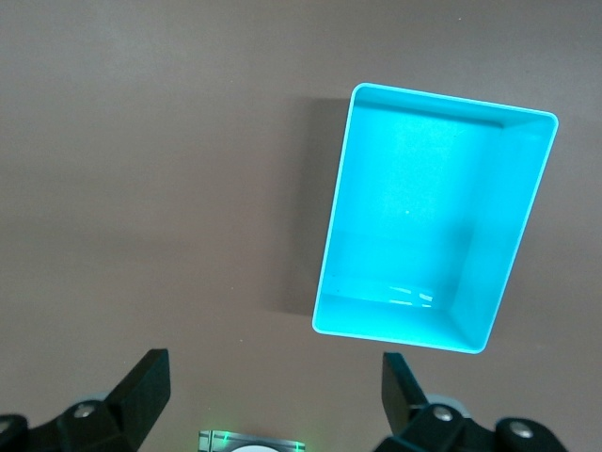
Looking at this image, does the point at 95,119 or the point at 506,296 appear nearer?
the point at 95,119

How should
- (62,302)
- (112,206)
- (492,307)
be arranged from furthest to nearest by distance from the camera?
(62,302)
(112,206)
(492,307)

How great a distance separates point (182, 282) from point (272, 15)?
16.33 inches

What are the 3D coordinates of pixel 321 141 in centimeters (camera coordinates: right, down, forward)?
(2.6, -12.3, 52.3)

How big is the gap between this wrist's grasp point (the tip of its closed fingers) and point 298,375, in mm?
506

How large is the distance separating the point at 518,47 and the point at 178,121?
0.479 m

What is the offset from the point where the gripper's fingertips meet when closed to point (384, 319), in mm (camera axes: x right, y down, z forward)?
(129, 75, 369)

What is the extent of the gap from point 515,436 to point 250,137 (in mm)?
486

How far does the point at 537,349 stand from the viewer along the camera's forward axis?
24.00 inches

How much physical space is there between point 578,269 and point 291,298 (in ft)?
1.500

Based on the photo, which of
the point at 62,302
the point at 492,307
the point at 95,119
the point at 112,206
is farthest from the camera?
the point at 62,302

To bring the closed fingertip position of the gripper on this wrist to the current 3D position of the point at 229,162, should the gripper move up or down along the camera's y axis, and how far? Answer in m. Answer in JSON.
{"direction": "up", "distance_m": 0.155}

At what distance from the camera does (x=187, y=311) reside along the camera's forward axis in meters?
0.599

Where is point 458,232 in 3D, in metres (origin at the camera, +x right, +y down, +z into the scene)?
(0.237, 0.007, 0.554)

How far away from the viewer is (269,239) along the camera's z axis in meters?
0.564

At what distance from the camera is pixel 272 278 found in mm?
581

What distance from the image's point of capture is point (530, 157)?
446mm

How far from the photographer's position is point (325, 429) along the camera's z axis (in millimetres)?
661

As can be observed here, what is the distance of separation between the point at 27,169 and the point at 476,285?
68.5 cm

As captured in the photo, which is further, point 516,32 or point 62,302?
point 62,302

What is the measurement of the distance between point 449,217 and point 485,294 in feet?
0.403

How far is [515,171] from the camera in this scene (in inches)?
18.52

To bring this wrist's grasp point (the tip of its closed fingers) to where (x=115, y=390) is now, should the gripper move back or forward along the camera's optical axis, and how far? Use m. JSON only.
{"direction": "back", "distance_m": 0.047}

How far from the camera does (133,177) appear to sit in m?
0.541

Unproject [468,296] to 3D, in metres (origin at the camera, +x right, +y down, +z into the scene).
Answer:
(0.247, 0.102, 0.540)

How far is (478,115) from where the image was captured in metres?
0.482

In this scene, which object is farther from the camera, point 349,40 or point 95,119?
point 95,119
